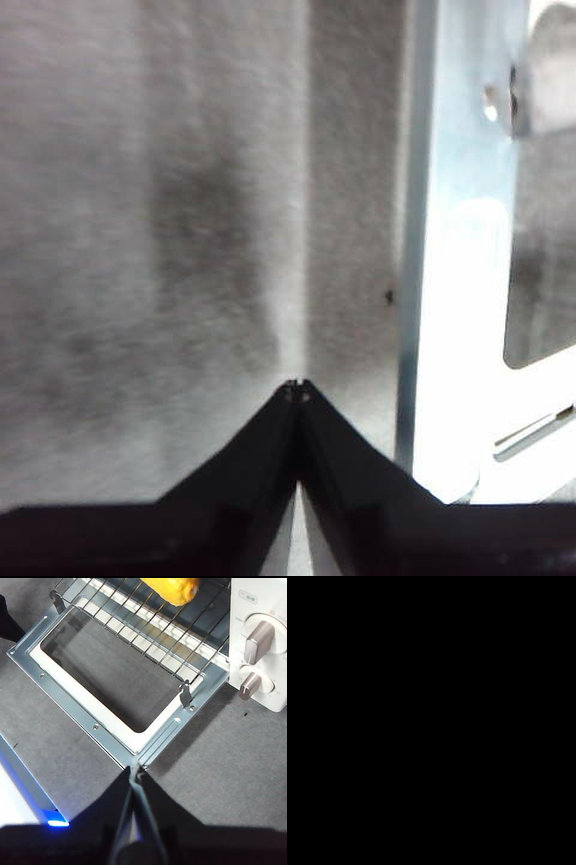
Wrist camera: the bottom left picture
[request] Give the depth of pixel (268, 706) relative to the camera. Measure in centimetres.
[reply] 30.0 centimetres.
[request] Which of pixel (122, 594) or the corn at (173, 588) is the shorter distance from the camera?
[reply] The corn at (173, 588).
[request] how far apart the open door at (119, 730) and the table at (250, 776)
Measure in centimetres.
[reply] 16.2 centimetres.
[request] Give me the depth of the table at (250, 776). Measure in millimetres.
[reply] 317 millimetres.
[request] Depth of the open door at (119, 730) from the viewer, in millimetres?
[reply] 333 millimetres.
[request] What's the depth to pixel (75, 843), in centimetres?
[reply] 5.3 centimetres.
